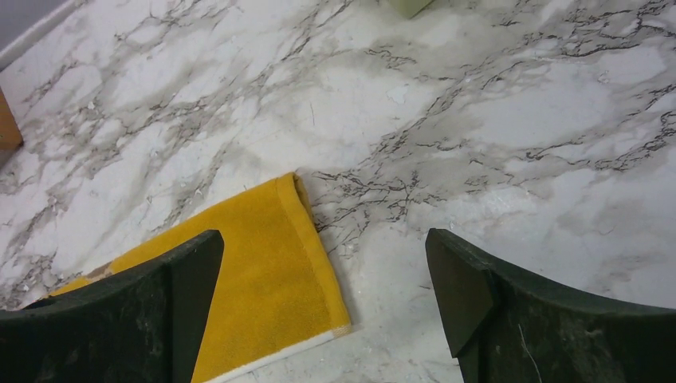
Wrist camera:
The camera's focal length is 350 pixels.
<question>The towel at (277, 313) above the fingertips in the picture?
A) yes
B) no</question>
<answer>B</answer>
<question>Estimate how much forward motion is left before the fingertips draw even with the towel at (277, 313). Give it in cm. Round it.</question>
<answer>1 cm</answer>
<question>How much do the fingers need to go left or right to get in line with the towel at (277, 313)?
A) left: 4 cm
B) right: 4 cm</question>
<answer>A</answer>
